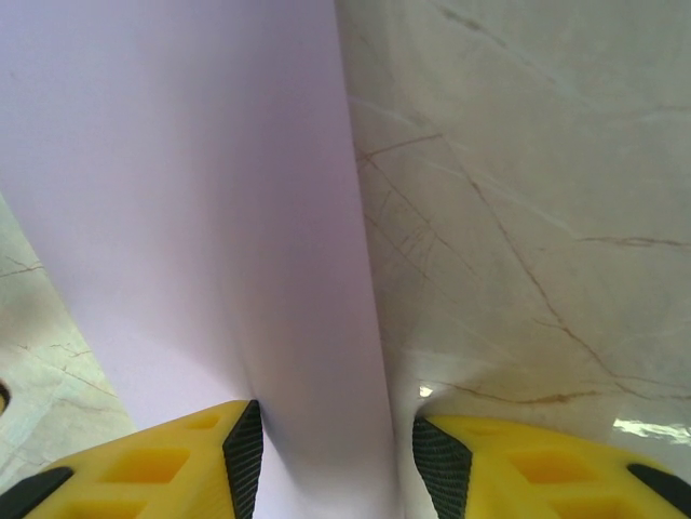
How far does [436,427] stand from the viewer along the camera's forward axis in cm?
7.9

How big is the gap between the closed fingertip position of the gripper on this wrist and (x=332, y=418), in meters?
0.004

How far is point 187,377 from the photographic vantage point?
10.8 cm

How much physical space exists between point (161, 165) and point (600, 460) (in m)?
0.086

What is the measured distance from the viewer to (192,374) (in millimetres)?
107

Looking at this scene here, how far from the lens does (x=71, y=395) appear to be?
0.138m

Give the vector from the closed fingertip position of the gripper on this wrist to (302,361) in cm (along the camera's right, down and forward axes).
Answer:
(-0.9, -1.4, -0.5)

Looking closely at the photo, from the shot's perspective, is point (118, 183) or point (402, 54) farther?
point (118, 183)

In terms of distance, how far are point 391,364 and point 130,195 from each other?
0.060m

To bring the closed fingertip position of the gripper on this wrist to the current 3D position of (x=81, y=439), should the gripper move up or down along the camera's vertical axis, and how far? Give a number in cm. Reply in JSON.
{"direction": "down", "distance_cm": 3.1}

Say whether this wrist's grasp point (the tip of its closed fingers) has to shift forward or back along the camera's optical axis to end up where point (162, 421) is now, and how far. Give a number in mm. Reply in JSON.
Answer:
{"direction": "forward", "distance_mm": 32}

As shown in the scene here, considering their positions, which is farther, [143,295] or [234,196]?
[143,295]

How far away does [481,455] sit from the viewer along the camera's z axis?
65mm

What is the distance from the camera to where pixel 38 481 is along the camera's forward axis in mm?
60

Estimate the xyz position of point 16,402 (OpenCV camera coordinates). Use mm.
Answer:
(-121, 53, 158)

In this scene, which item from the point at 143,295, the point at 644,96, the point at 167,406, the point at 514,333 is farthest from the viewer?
the point at 167,406

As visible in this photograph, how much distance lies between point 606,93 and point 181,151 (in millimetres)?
62

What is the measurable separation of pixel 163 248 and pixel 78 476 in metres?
0.042

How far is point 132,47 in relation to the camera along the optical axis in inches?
2.54

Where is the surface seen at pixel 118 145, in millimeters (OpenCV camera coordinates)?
(-40, -21, 75)

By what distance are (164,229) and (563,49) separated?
71 millimetres

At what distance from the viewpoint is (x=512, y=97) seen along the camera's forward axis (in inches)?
2.01

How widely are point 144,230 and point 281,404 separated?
4.9cm

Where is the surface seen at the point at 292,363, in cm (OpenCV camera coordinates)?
(-1.0, 2.2, 9.0)

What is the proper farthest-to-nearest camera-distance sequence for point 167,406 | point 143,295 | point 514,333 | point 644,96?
point 167,406, point 143,295, point 514,333, point 644,96

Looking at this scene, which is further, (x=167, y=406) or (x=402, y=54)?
(x=167, y=406)

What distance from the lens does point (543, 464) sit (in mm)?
70
